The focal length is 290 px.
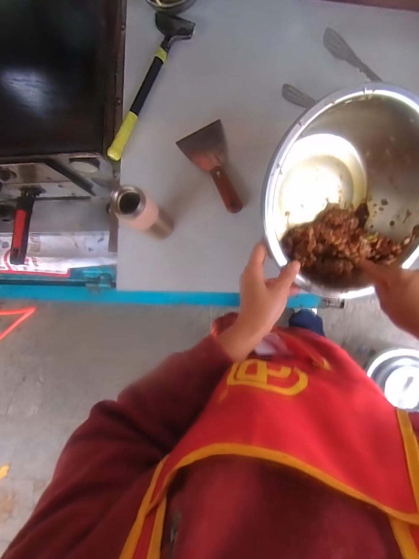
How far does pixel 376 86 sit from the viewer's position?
356mm

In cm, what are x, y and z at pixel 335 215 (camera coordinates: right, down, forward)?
(21.0, -10.7, 48.5)

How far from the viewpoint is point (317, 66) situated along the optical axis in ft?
1.77

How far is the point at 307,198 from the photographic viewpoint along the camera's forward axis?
488 mm

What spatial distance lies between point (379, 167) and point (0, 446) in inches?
74.55

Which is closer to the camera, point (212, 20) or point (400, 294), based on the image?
point (400, 294)

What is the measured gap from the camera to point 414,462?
0.20m

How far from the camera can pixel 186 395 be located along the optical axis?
1.075 ft

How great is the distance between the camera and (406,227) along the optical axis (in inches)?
17.92

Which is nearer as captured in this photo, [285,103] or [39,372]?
[285,103]

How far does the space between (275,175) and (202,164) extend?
0.786 feet

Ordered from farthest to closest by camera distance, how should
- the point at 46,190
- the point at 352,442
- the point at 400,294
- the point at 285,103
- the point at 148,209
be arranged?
1. the point at 46,190
2. the point at 285,103
3. the point at 148,209
4. the point at 400,294
5. the point at 352,442

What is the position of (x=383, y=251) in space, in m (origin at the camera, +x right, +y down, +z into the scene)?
(0.270, -0.043, 0.453)

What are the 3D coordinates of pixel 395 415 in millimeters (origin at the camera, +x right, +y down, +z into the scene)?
(169, 123, 265)

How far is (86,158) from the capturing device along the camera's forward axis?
0.57 metres

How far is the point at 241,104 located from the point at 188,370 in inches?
19.81

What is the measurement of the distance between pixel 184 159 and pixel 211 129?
0.08 m

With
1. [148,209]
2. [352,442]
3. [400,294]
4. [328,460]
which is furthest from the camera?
[148,209]

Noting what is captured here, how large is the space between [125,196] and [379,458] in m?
0.41

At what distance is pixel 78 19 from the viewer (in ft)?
1.91

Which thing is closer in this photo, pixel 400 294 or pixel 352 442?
pixel 352 442

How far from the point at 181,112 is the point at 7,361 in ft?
4.71

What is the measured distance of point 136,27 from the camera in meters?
0.59
